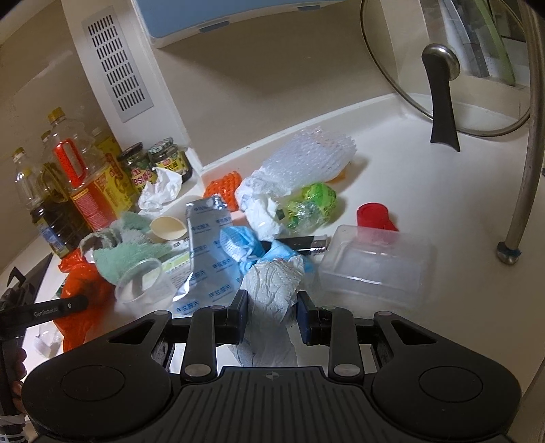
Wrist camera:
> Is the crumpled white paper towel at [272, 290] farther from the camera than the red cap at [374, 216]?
No.
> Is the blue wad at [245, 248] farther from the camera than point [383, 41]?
No.
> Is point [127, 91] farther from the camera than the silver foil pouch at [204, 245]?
Yes.
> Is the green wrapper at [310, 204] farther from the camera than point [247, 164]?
No.
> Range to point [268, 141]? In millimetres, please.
The camera is 397 millimetres from point [268, 141].
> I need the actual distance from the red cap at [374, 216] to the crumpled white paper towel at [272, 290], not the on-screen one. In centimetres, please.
It comes to 14.7 centimetres.
